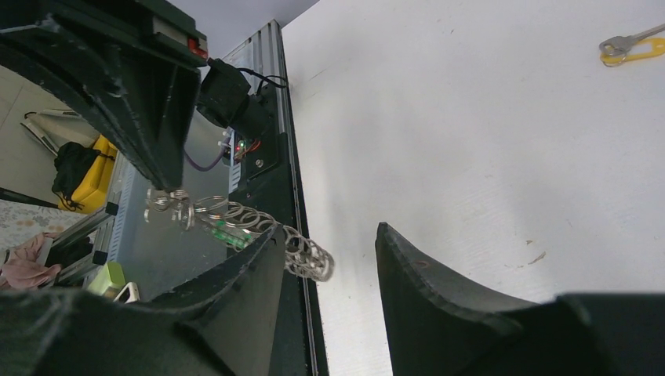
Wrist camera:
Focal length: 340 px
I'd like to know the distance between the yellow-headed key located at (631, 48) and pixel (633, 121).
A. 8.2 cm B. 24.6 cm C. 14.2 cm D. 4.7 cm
A
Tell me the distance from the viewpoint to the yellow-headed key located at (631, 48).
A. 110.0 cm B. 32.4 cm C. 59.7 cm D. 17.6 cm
B
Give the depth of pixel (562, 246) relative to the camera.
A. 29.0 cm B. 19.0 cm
A
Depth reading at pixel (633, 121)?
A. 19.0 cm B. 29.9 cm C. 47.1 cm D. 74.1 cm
B
